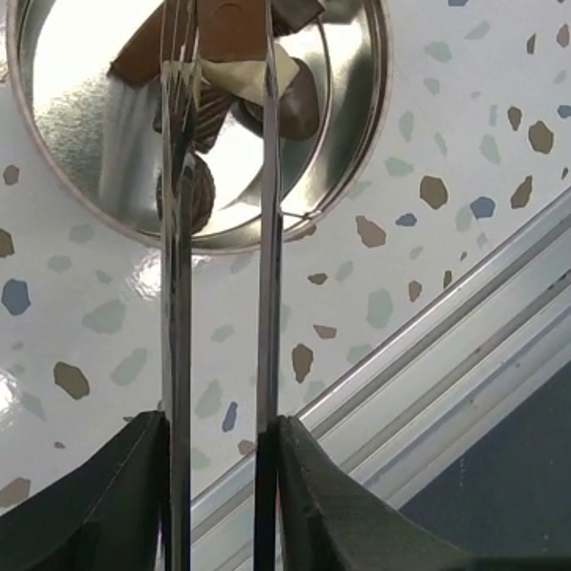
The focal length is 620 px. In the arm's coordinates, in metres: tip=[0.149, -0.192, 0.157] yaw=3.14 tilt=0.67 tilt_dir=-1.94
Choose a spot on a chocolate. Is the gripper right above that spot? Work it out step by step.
Chocolate: at (296, 5)
Spot straight below the gripper: (143, 307)
Offset right in the picture ≈ 0.060 m
Offset up in the picture ≈ 0.125 m
Picture right, in the arm's axes = (cos(yaw), sin(yaw)) = (cos(3.14), sin(3.14)) = (-1.000, 0.002)
Picture up, in the arm's axes = (-sin(yaw), cos(yaw)) = (-0.002, -1.000)
Move = offset right * picture right + offset up * picture up = 0.060 * (-1.000, 0.002) + 0.125 * (-0.002, -1.000) = (-0.060, -0.125) m
Target = tip + move = (0.149, -0.192) + (-0.060, -0.125) = (0.089, -0.317) m
Distance to move = sqrt((-0.060)^2 + (-0.125)^2) = 0.139 m
Lined up (within 0.02 m)? 0.139 >= 0.02, so no
